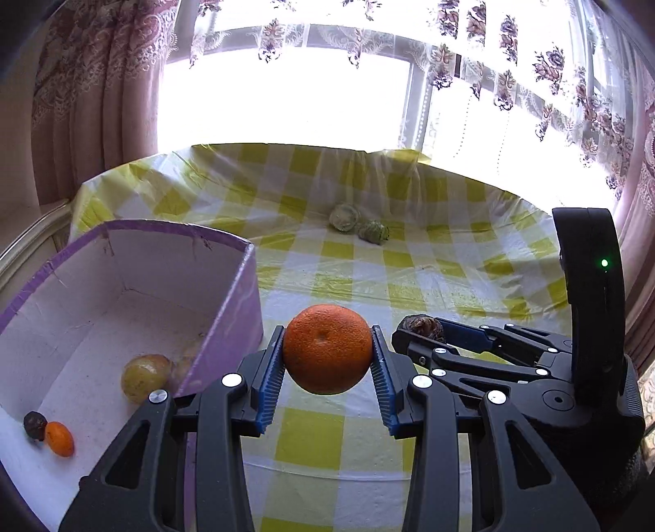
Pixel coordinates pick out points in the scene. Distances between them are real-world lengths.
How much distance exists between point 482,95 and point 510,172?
225 millimetres

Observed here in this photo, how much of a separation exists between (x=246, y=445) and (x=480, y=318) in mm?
365

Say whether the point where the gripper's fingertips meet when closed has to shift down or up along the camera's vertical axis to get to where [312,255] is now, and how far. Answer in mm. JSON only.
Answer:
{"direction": "up", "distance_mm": 63}

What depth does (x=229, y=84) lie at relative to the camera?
0.443 meters

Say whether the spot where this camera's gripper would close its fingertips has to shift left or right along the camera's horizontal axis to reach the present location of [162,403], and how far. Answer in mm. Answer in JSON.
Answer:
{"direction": "left", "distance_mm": 51}

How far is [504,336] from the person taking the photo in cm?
14.8

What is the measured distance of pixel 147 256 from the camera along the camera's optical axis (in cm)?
26.0

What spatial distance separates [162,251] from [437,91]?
0.657m

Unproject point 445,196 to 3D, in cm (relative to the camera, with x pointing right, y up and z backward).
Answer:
(27.2, 17.7, -52.7)

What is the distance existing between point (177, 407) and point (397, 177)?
56.5 centimetres

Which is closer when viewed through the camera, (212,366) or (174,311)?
(212,366)

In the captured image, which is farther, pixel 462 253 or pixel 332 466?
pixel 462 253

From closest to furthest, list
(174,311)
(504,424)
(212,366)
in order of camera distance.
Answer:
(504,424)
(212,366)
(174,311)

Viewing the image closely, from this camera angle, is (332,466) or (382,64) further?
(382,64)

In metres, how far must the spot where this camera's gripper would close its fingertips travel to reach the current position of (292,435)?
0.130

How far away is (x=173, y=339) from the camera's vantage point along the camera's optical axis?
0.249 metres

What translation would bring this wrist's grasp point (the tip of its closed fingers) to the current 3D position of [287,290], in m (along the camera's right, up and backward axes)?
(-0.058, 0.008, -0.224)

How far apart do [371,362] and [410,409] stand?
3.6cm

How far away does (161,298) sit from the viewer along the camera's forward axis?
0.293 metres

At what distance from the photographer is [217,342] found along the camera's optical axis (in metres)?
0.145

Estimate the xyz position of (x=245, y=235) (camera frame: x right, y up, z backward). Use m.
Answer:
(-0.154, 0.066, -0.445)

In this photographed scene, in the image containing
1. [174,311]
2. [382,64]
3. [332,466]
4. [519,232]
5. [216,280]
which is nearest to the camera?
[332,466]

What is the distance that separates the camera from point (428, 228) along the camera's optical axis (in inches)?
21.83

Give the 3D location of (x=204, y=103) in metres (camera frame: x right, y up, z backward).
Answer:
(-0.303, 0.411, -0.458)

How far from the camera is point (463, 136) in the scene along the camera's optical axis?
19.61 inches

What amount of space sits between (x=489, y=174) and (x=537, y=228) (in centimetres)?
20.9

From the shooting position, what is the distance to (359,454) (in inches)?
7.08
